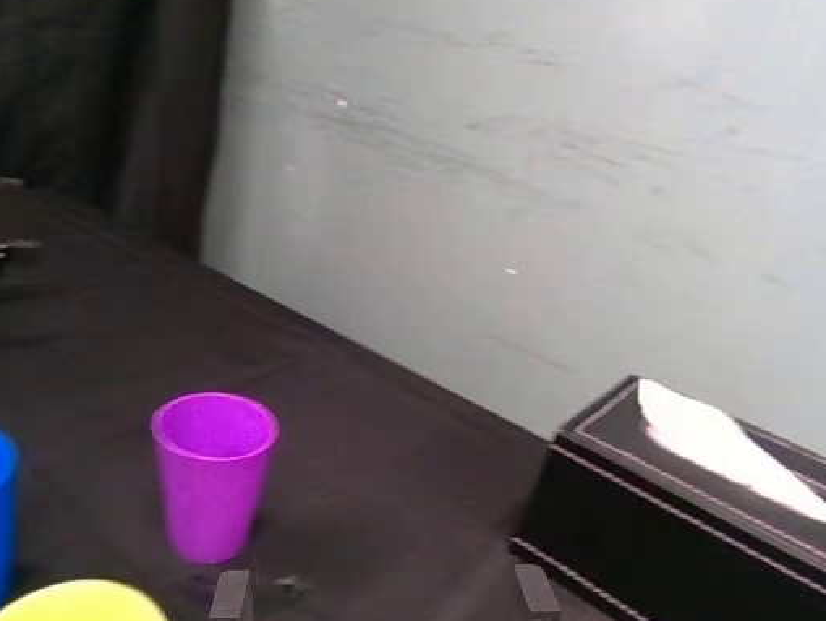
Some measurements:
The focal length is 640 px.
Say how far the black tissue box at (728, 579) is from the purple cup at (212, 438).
28.5 centimeters
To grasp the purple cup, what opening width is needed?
5.5 centimeters
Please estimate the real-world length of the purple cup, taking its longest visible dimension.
9.5 centimeters
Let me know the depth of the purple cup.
37.4 centimeters
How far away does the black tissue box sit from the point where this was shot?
32.2 centimeters
